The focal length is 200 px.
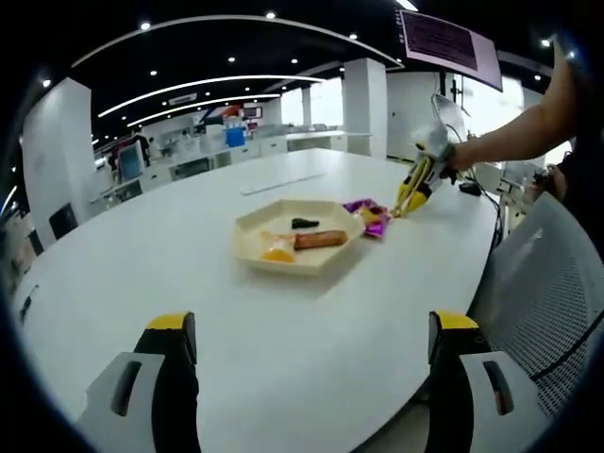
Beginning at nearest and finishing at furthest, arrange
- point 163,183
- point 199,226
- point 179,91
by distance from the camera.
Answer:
1. point 199,226
2. point 163,183
3. point 179,91

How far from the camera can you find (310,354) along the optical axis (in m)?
0.17

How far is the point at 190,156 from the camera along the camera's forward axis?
193.9cm

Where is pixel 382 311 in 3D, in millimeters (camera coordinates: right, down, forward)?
(83, 94, 205)

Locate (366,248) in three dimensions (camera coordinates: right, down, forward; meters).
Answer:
(0.091, 0.031, 0.312)

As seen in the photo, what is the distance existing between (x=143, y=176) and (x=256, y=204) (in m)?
2.11

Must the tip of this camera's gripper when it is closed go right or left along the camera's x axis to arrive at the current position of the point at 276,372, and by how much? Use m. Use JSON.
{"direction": "left", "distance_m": 0.028}

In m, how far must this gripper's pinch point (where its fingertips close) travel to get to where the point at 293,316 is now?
0.10

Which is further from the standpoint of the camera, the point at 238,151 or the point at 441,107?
the point at 238,151

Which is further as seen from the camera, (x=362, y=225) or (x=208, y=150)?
(x=208, y=150)

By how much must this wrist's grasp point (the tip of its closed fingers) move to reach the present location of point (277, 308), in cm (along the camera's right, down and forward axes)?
(-3.5, 4.2, 9.6)

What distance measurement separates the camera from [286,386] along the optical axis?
13.6 cm

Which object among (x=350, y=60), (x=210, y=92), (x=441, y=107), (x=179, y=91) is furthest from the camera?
(x=210, y=92)

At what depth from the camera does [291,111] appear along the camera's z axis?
571.0 centimetres

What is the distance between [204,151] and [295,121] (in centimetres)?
456.8

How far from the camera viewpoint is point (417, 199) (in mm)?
363

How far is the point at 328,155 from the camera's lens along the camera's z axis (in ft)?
3.61

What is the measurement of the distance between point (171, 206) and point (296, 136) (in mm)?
2962

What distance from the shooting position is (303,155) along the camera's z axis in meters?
1.11

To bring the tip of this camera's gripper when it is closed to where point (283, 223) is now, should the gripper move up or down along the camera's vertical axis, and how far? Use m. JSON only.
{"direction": "up", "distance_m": 0.063}

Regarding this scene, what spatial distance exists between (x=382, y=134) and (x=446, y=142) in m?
4.32

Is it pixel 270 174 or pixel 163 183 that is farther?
pixel 163 183

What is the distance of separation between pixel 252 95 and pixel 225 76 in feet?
6.01

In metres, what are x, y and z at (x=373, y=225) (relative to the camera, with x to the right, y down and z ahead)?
(0.112, -0.008, 0.343)

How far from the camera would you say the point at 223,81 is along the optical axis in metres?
4.26

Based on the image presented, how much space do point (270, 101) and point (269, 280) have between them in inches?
275.76

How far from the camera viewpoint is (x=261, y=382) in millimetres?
139
